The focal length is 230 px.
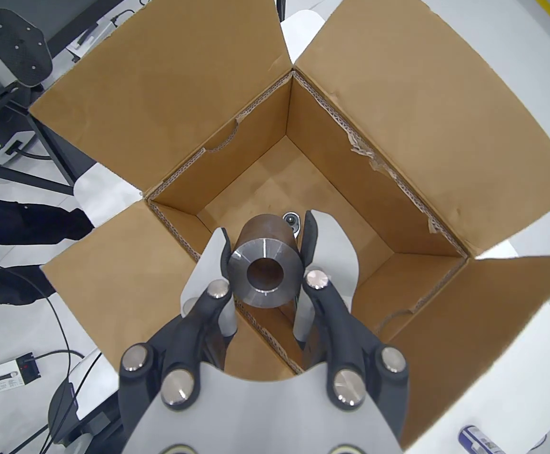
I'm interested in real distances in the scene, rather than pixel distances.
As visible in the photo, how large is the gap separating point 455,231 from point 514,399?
17.30 inches

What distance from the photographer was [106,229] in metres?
0.240

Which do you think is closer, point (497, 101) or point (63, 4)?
point (497, 101)

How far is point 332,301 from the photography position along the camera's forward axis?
7.4 centimetres

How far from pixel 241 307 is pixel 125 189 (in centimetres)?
34.3

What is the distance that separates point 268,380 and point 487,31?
6.362ft

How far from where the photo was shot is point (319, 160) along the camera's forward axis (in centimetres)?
37.3

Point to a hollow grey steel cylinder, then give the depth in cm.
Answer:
[264,298], 10.7 cm

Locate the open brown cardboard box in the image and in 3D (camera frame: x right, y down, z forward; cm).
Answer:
(357, 197), at (13.1, -4.1, 36.5)

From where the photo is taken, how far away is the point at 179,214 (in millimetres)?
319

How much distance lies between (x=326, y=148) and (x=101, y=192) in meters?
0.423

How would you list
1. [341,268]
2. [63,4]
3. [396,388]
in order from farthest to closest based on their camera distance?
[63,4] > [341,268] > [396,388]

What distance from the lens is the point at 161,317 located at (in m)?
0.229

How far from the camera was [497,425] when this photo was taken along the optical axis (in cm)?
39.8

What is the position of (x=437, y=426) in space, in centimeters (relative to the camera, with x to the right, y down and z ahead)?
(29.6, 36.5, 40.0)

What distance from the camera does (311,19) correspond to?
1.427ft

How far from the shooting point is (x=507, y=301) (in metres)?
0.172

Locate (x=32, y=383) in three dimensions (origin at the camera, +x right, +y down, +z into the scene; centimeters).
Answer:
(-110.3, 71.4, 96.7)

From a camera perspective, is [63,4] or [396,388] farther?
[63,4]
